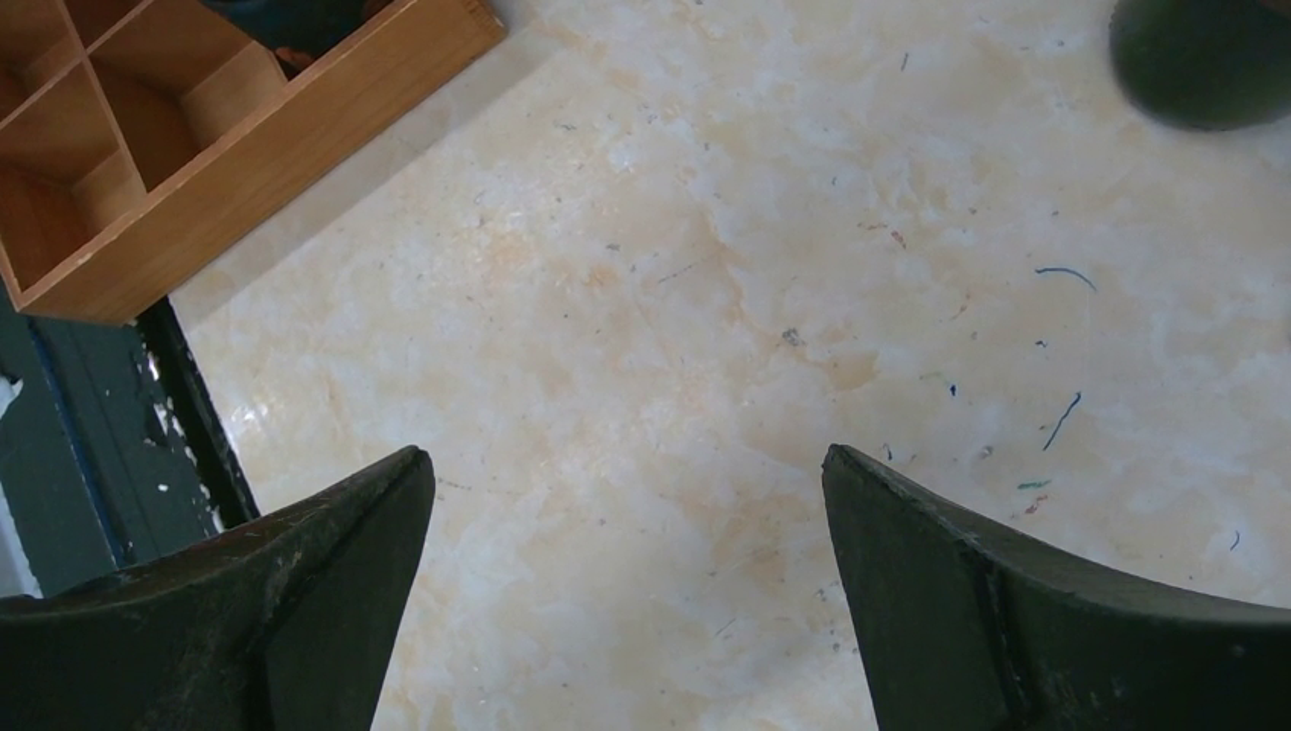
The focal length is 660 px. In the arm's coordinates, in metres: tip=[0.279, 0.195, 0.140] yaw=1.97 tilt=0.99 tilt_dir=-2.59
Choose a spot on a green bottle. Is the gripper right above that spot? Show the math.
Green bottle: at (1198, 49)
Going straight down, the gripper lands at: (703, 452)
Offset right in the image: about 0.162 m
Offset up in the image: about 0.125 m
Image right, in the arm's axes = (cos(yaw), sin(yaw)) = (cos(1.97), sin(1.97)) = (-0.389, 0.921)
Image up, in the arm's axes = (-sin(yaw), cos(yaw)) = (-0.921, -0.389)
Move = offset right * image right + offset up * image up = 0.162 * (-0.389, 0.921) + 0.125 * (-0.921, -0.389) = (-0.178, 0.101) m
New position = tip + move = (0.279, 0.195) + (-0.178, 0.101) = (0.101, 0.296) m
Distance to move = sqrt((-0.178)^2 + 0.101^2) = 0.205 m
Lined up (within 0.02 m)? 0.205 >= 0.02, so no
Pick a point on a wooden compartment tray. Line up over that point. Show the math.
Wooden compartment tray: at (168, 140)
Going straight down, the gripper lands at: (703, 452)
Offset right in the image: about -0.263 m
Offset up in the image: about 0.151 m
Image right, in the arm's axes = (cos(yaw), sin(yaw)) = (cos(1.97), sin(1.97)) = (-0.389, 0.921)
Image up, in the arm's axes = (-sin(yaw), cos(yaw)) = (-0.921, -0.389)
Move = offset right * image right + offset up * image up = -0.263 * (-0.389, 0.921) + 0.151 * (-0.921, -0.389) = (-0.037, -0.301) m
New position = tip + move = (0.279, 0.195) + (-0.037, -0.301) = (0.242, -0.106) m
Distance to move = sqrt((-0.037)^2 + (-0.301)^2) = 0.303 m
Lined up already (within 0.02 m)? 0.303 >= 0.02, so no
